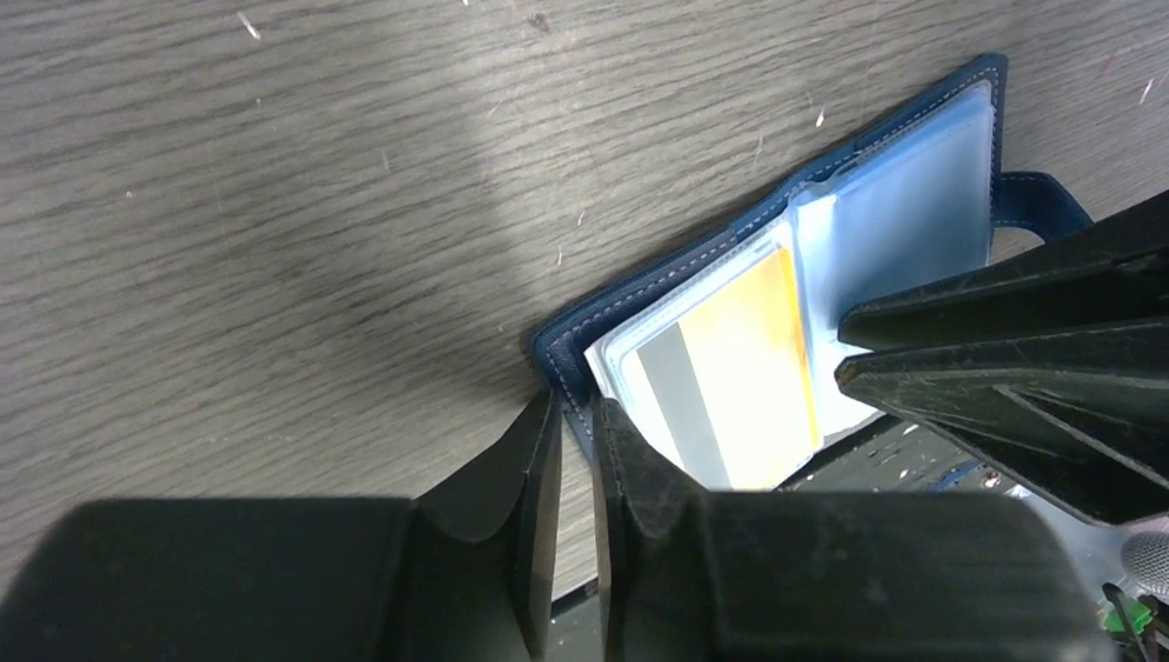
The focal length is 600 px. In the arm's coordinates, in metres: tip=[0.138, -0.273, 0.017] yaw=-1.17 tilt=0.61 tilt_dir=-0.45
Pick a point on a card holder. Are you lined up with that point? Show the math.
Card holder: pixel (1029, 203)
Going straight down, the gripper lands at: (570, 404)
Error right in the image ≈ 0.161 m
Error up in the image ≈ 0.034 m
Image right, in the arm's axes = (cos(yaw), sin(yaw)) = (cos(-1.17), sin(-1.17)) = (0.390, -0.921)
Image up, in the arm's axes = (-sin(yaw), cos(yaw)) = (0.921, 0.390)
Move = error right × image right + error up × image up = 0.161 × (0.390, -0.921) + 0.034 × (0.921, 0.390) = (0.094, -0.135) m
Goal = tip + move = (0.138, -0.273) + (0.094, -0.135) = (0.232, -0.408) m
Length of the move = √(0.094² + (-0.135)²) = 0.165 m
Lined up (within 0.02 m)? 0.165 ≥ 0.02, so no
